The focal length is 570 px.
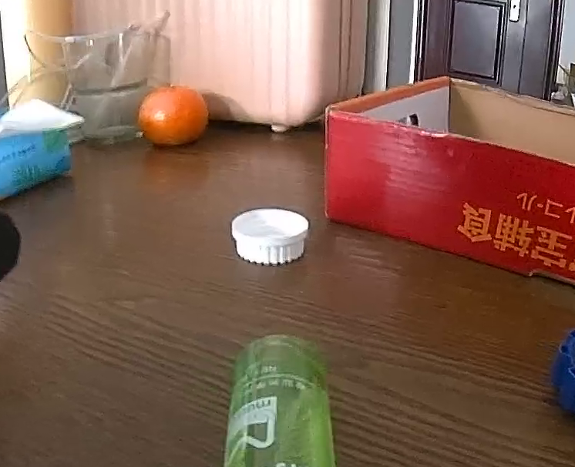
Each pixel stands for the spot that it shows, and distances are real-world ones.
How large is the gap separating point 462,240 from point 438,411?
0.134 meters

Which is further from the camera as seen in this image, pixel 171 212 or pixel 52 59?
pixel 52 59

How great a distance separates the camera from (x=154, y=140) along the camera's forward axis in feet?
1.680

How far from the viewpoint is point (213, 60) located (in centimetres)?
54.5

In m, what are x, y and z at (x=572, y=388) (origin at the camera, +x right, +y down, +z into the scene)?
(0.105, 0.053, 0.187)

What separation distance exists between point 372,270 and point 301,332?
0.229ft

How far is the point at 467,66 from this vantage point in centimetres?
443.9

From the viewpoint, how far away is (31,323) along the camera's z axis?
25.1 centimetres

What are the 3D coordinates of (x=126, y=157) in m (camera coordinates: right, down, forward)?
(-0.139, -0.070, 0.490)

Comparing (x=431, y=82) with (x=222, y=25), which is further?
(x=222, y=25)

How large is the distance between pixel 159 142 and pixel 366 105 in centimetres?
22.0

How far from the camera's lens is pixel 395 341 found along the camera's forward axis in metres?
0.240

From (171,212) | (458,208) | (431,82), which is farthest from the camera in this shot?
(431,82)

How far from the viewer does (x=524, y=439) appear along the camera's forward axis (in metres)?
0.184

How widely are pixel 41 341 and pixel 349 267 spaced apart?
0.158 m

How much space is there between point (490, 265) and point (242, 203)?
16.7 centimetres

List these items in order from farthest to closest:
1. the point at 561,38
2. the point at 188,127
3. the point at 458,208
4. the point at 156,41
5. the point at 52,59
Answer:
1. the point at 561,38
2. the point at 52,59
3. the point at 156,41
4. the point at 188,127
5. the point at 458,208

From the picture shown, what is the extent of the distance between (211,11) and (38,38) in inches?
9.94

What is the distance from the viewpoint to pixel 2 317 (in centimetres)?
25.6

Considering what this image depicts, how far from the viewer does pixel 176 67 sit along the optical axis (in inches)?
22.22

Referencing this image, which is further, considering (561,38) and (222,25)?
(561,38)

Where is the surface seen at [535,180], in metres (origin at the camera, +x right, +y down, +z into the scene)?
(0.124, -0.031, 0.272)

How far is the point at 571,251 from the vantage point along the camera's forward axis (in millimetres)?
275
